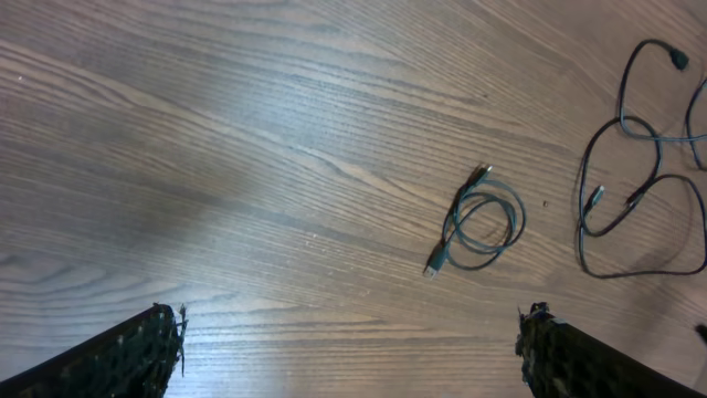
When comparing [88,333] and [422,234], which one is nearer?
[88,333]

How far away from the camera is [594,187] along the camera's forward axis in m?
0.52

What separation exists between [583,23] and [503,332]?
424 millimetres

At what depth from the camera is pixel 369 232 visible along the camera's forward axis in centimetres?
40.2

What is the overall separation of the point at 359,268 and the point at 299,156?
0.14m

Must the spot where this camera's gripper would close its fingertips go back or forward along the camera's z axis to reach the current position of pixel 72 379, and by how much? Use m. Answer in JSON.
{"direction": "back", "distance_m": 0.033}

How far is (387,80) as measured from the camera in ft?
1.23

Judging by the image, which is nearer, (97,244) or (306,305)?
(97,244)

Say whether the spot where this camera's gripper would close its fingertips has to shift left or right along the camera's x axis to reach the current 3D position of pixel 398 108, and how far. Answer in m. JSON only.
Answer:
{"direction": "right", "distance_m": 0.048}

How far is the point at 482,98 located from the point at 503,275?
0.24 metres

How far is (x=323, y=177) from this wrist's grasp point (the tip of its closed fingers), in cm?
28.3

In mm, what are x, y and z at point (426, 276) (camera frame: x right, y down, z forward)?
(89, 95, 443)

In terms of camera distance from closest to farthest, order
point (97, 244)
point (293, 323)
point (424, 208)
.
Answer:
point (97, 244) < point (293, 323) < point (424, 208)

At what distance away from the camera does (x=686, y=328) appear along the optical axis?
0.69m

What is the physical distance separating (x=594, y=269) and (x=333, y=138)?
0.47 meters

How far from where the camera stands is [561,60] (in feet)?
1.48

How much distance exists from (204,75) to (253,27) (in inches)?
2.43

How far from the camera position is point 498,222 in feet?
1.53

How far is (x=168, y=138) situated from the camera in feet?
1.03

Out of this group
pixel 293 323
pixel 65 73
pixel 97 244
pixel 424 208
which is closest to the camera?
pixel 65 73

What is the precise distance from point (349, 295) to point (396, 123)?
0.20 metres

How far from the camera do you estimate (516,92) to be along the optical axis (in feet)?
1.43

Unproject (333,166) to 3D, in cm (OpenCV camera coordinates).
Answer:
(-2.2, -3.4, 37.2)

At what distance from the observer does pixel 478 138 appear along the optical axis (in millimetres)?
430

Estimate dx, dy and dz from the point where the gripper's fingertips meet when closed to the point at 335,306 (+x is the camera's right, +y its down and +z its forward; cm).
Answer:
(-2.1, 8.7, 31.1)

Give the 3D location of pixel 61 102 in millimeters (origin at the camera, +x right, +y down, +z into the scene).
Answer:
(-233, -77, 282)

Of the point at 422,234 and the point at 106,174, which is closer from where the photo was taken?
the point at 106,174
